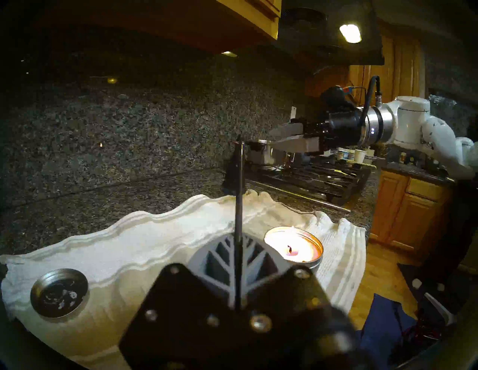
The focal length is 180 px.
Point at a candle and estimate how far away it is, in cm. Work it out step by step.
Location: (297, 246)
Opposite edges: (265, 234), (321, 254)
Span in pixels = sqrt((321 - 265)**2 + (254 - 234)**2) = 59 px
Real span ~ 7.6 cm
Distance = focal length * real span / span in pixels = 180 * 7.6 / 59 = 23.2 cm
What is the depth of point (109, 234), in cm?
28.7
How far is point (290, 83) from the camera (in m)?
1.121
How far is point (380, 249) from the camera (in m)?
1.649
